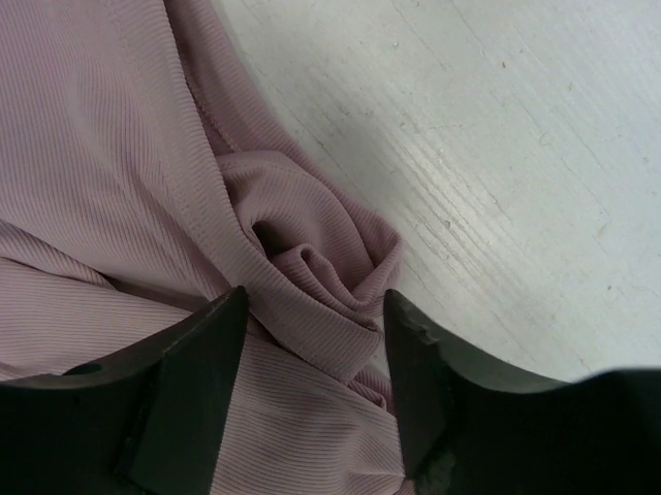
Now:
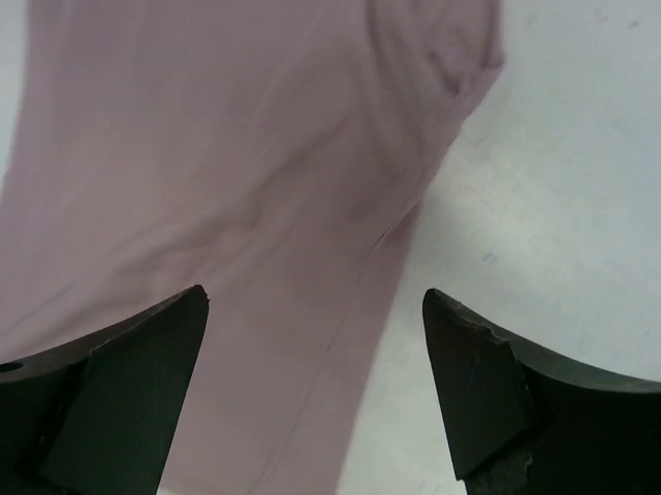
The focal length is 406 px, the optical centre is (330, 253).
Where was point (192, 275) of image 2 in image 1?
hidden
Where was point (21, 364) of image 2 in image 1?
on the gripper
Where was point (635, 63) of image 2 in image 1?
out of view
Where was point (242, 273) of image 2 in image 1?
hidden
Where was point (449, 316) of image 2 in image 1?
on the gripper
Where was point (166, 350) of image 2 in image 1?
on the gripper
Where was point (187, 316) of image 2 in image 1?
on the gripper
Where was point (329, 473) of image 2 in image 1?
out of view
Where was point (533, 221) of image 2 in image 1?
hidden
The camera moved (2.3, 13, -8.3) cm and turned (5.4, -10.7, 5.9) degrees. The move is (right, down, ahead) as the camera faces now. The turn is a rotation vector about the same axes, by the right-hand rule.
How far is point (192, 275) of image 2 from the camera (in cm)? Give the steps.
Same point in image 1: hidden, so can't triangulate
Depth by eye ≈ 30.2 cm
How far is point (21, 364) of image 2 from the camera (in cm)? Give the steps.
Same point in image 1: it moves with the camera, so can't triangulate
Depth by eye ≈ 7.8 cm
